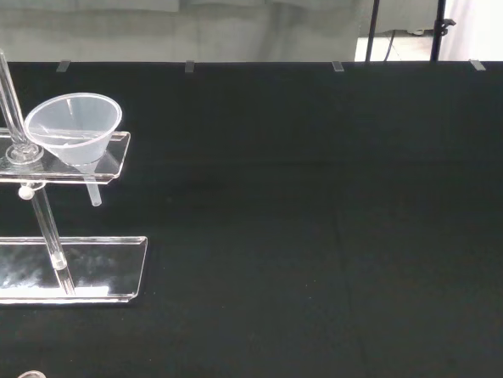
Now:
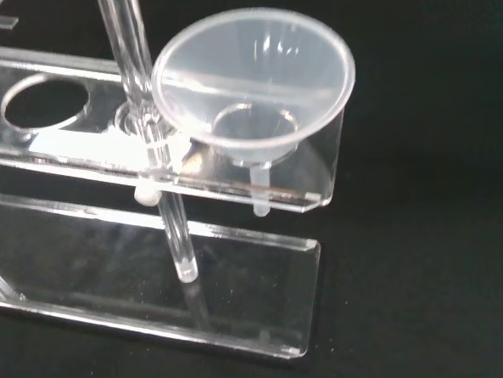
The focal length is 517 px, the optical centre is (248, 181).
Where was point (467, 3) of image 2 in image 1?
[247, 96]
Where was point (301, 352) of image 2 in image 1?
[134, 295]
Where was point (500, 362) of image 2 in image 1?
[250, 283]
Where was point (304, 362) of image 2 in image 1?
[136, 301]
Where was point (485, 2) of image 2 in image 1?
[259, 95]
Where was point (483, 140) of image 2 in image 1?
[251, 172]
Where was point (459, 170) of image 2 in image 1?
[235, 190]
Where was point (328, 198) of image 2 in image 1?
[117, 175]
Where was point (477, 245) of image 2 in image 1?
[243, 227]
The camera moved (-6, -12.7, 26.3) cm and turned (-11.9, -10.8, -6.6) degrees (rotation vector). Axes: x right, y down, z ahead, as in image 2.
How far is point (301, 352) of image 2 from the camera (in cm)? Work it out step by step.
Same point in image 1: (134, 295)
Lens distortion: small
With the camera's turn undone = (134, 295) rotated by (11.9, 10.8, 6.6) degrees = (229, 177)
Shift in y = 177 - 352 = -175 px
Pixels from centre = 177 - 181 = -4 px
Depth = (focal length * move down - pixels from centre * move ahead) / shift = (517 * (-12.7) - (-4) * 26.3) / (-175) = (-6565.9 - (-105.2)) / (-175) = -6460.7 / (-175) = 36.9 cm
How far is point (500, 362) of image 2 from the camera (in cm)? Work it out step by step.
Same point in image 1: (250, 283)
Lens distortion: small
With the camera's turn undone = (250, 283) rotated by (11.9, 10.8, 6.6) degrees = (342, 180)
Shift in y = 180 - 362 = -182 px
Pixels from centre = 180 - 181 = -1 px
Depth = (focal length * move down - pixels from centre * move ahead) / shift = (517 * (-12.7) - (-1) * 26.3) / (-182) = (-6565.9 - (-26.3)) / (-182) = -6539.6 / (-182) = 35.9 cm
